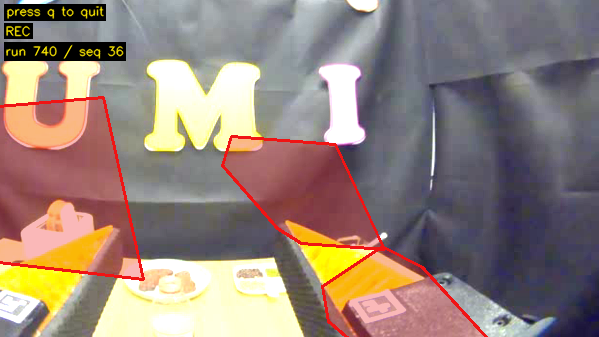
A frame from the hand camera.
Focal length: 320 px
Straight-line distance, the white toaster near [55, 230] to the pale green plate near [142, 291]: 10.0 inches.
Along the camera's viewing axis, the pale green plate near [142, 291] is 22.9 inches out.
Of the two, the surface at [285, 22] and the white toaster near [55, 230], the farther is the surface at [285, 22].
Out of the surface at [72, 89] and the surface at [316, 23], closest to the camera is the surface at [72, 89].
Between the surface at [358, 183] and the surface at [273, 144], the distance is 14.1 inches.
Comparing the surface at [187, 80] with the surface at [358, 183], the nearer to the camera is the surface at [187, 80].
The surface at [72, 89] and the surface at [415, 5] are 53.8 inches apart.
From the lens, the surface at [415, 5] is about 44.8 inches away.
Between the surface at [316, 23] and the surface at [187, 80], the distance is 19.7 inches.
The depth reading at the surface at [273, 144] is 38.0 inches.
